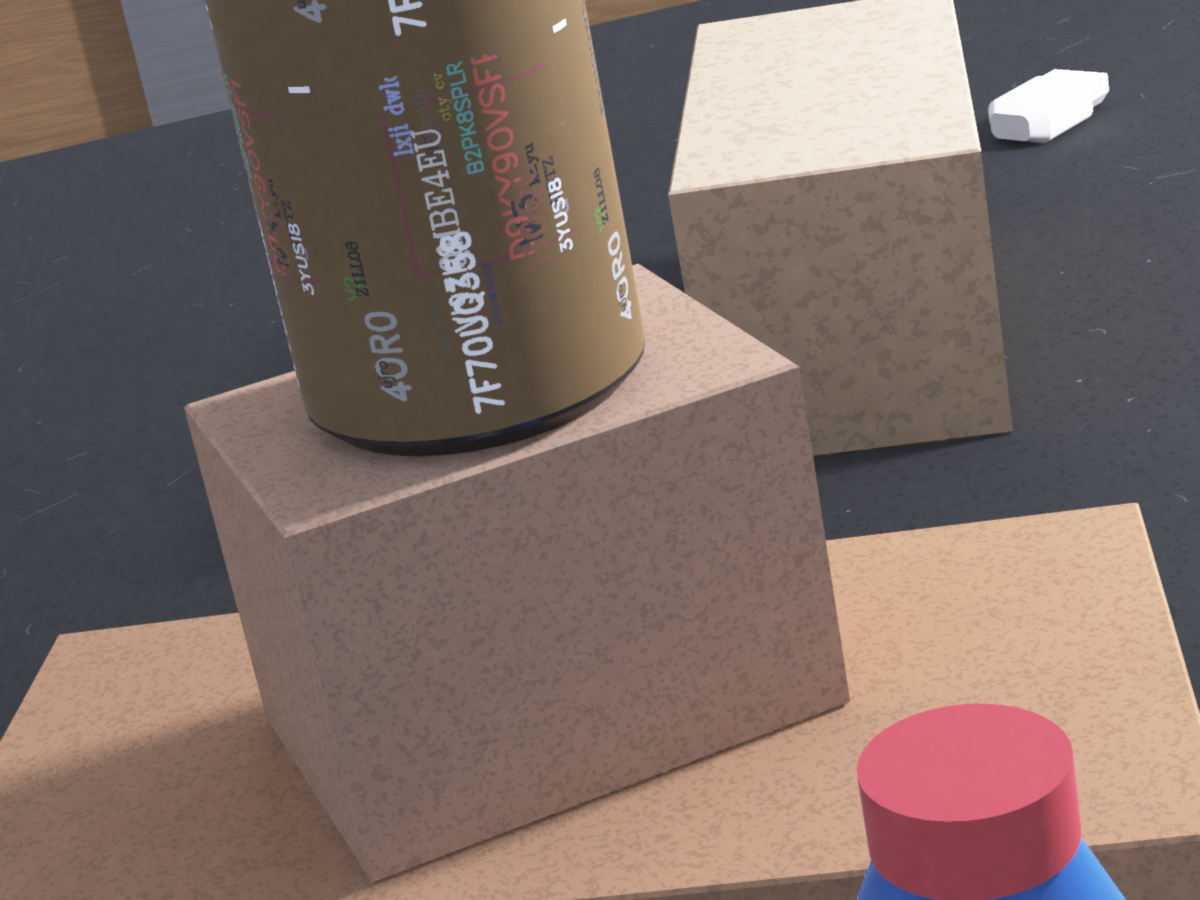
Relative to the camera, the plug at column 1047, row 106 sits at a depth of 902 mm.
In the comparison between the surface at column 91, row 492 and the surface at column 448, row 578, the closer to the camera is the surface at column 448, row 578.
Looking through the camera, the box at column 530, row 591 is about 448 mm away.
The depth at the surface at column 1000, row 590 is 515 mm.
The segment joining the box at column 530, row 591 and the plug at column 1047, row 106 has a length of 511 mm.
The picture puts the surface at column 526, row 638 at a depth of 450 mm.
